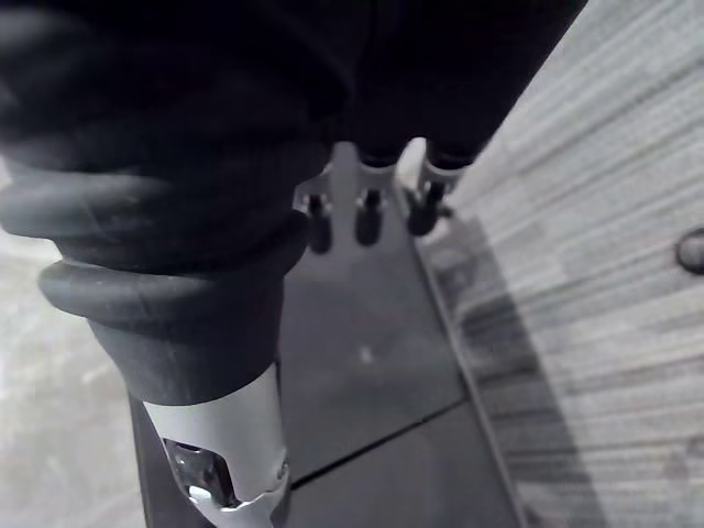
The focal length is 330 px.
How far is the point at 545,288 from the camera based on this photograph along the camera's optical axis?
22.75 inches

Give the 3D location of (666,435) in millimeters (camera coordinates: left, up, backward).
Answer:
(-456, -223, -467)

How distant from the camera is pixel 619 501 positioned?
0.506 meters

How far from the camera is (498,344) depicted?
0.637m

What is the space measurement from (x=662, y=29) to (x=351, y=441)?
682 mm

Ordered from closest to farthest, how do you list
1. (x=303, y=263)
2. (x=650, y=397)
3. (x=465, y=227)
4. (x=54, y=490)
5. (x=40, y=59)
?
1. (x=40, y=59)
2. (x=54, y=490)
3. (x=303, y=263)
4. (x=650, y=397)
5. (x=465, y=227)

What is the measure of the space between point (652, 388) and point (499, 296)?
24.9cm

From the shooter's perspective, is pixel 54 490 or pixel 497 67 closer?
pixel 497 67

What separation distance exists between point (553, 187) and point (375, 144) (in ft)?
1.915

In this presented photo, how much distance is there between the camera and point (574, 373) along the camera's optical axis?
1.801 feet

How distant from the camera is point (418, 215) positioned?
0.195m

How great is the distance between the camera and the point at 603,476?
0.521 meters

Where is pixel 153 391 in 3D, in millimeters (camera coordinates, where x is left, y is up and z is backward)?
(36, -21, -63)

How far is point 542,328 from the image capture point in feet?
1.909

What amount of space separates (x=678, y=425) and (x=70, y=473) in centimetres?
68.6

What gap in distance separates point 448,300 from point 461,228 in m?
0.154

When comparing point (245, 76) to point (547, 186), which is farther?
point (547, 186)

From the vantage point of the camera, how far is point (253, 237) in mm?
59

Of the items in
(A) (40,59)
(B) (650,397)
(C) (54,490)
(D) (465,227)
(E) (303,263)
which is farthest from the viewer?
(D) (465,227)

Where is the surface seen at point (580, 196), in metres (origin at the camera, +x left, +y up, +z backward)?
(-0.379, 0.130, -0.538)

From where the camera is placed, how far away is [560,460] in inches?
22.26

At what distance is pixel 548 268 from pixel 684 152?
230 mm

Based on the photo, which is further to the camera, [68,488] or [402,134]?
[68,488]
